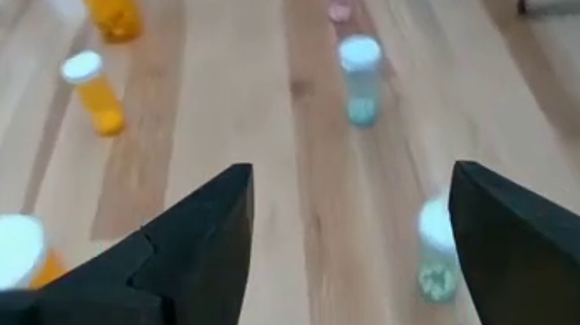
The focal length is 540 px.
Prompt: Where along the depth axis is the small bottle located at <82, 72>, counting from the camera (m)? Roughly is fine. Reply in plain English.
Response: Its depth is about 0.36 meters.

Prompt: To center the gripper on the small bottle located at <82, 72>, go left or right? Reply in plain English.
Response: Left.

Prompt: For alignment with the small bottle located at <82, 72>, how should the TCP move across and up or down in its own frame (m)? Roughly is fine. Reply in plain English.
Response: Move the gripper 0.16 meters left and 0.06 meters down.

